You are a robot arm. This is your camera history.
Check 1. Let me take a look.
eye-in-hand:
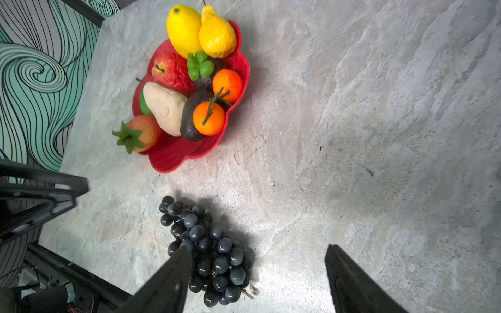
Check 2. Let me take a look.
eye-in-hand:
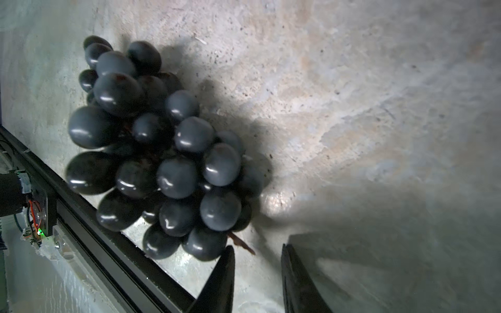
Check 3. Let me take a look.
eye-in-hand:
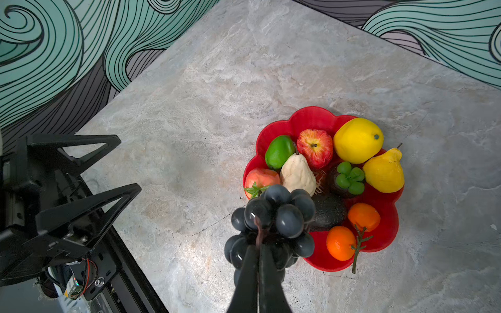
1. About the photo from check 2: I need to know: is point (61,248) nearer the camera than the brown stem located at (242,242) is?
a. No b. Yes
a
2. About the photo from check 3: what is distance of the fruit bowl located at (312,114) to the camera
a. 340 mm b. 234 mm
a
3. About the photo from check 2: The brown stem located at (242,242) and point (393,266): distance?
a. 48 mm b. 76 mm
b
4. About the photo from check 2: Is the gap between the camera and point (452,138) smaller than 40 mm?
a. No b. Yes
a
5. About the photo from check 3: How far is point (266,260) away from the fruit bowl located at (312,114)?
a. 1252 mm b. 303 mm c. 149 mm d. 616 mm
b
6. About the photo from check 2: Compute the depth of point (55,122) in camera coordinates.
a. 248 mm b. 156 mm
a
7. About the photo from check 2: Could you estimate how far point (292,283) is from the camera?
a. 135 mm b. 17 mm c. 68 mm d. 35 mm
c
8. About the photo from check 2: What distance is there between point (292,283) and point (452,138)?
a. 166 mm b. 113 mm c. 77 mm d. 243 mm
c
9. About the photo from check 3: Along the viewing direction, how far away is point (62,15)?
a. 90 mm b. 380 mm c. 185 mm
b
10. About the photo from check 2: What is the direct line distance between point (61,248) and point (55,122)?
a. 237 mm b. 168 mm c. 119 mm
b
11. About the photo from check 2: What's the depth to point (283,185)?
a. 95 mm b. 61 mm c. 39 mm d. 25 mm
a
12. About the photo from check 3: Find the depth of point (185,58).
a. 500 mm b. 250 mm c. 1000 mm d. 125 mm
a
